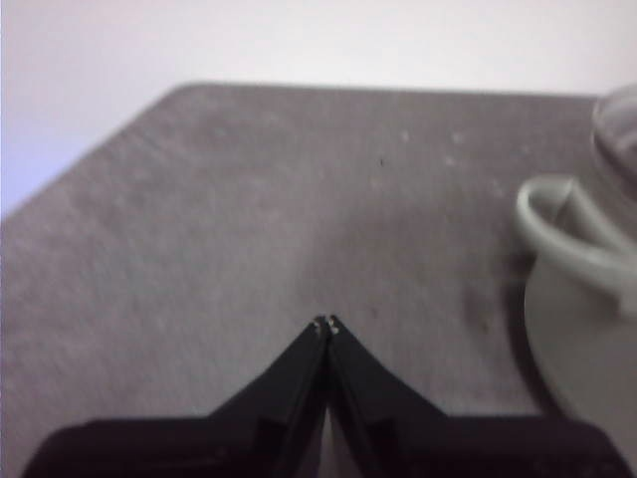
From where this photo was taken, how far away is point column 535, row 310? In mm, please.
That's 252 millimetres.
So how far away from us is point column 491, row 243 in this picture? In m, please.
0.38 metres.
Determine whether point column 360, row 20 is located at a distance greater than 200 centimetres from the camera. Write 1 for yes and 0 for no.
0
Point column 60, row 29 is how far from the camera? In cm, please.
Approximately 71 centimetres.
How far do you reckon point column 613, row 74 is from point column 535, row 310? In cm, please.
I'd say 62 centimetres.
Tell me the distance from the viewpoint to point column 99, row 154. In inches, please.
Looks like 20 inches.
